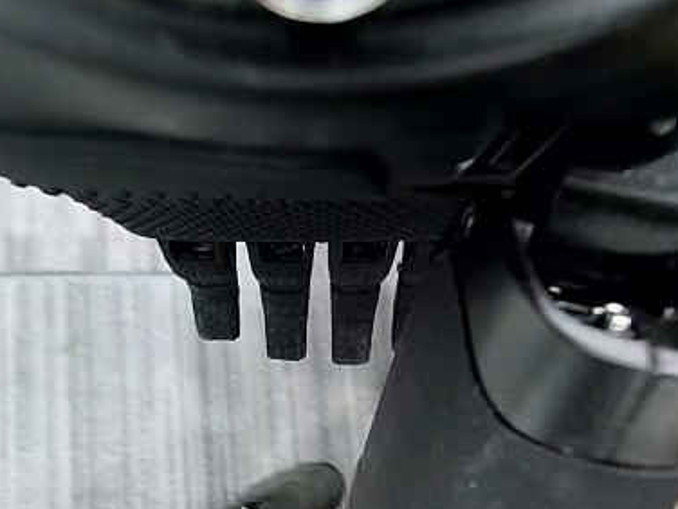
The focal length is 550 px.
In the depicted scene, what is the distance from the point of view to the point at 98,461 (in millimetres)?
520

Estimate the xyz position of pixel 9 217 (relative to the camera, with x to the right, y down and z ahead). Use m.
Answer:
(-0.352, -0.038, 0.587)

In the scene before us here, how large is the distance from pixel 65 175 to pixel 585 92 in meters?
0.055

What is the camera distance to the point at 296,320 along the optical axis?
16.8 centimetres

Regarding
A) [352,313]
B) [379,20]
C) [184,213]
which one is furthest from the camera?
[352,313]

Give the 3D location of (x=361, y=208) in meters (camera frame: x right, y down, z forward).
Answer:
(0.003, -0.006, 0.078)

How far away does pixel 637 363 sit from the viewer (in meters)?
0.049

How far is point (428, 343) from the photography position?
0.063 m

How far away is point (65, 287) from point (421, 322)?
1.932 ft

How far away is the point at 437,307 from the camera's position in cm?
6.3

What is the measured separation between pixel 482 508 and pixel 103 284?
588mm

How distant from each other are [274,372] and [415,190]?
53.8 centimetres

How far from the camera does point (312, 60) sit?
0.166 feet

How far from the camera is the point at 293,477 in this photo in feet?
1.748

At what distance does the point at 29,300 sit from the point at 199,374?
19.1 centimetres

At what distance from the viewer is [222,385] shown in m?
0.568

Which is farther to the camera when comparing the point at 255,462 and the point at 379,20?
the point at 255,462

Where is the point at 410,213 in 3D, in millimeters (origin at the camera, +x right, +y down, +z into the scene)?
(10, -6, 79)

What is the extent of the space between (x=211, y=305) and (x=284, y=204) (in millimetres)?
88

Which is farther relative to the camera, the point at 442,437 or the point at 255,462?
the point at 255,462

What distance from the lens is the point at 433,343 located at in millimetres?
62

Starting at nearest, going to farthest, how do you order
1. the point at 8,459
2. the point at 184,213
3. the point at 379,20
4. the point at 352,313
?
1. the point at 379,20
2. the point at 184,213
3. the point at 352,313
4. the point at 8,459
